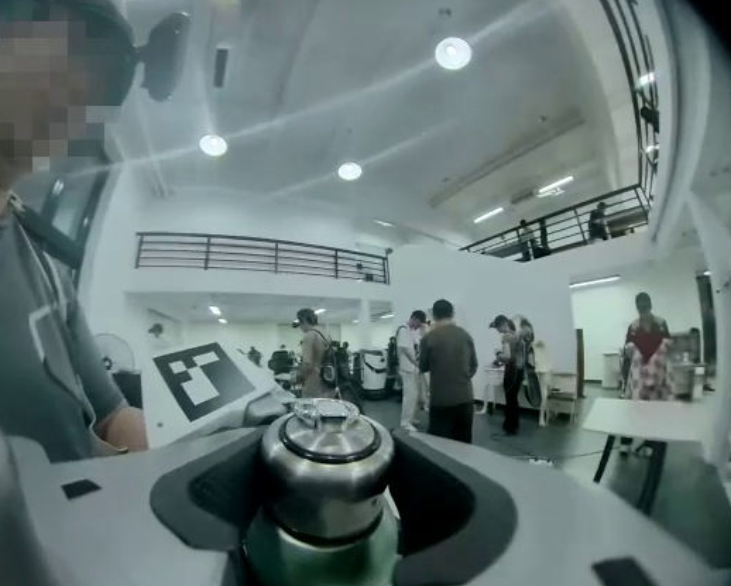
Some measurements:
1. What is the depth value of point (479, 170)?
544 cm
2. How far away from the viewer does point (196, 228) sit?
373 cm
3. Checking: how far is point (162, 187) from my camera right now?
327 cm
